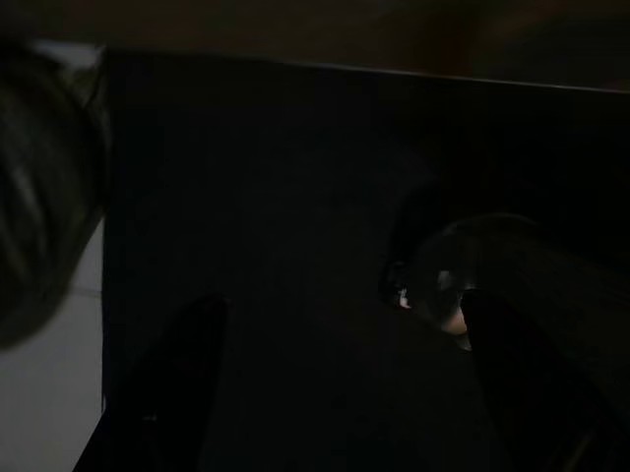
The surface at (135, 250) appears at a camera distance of 69.2 cm.
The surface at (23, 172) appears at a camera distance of 54.6 cm.
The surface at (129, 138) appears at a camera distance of 66.0 cm.
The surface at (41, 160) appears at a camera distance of 56.4 cm.
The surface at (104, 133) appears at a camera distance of 66.1 cm.
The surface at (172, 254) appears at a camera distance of 68.7 cm.
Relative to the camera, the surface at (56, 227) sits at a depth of 60.5 cm.
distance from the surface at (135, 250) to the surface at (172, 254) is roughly 6.7 cm
